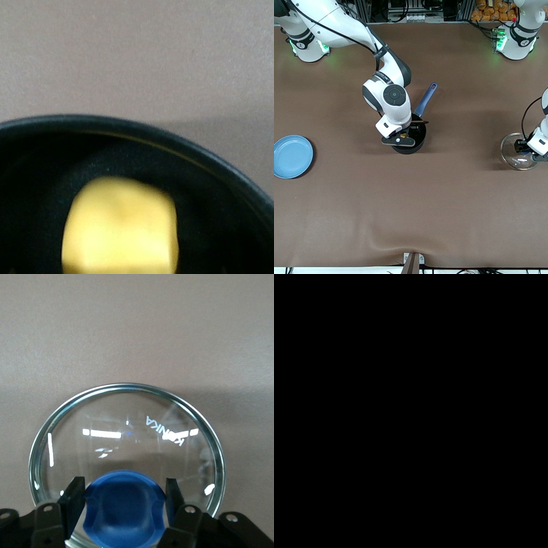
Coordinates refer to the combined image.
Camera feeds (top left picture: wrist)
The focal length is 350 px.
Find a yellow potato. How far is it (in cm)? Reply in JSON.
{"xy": [117, 244], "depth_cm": 14.6}
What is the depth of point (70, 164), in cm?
19.0
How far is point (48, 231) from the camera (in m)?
0.20
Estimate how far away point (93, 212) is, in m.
0.15
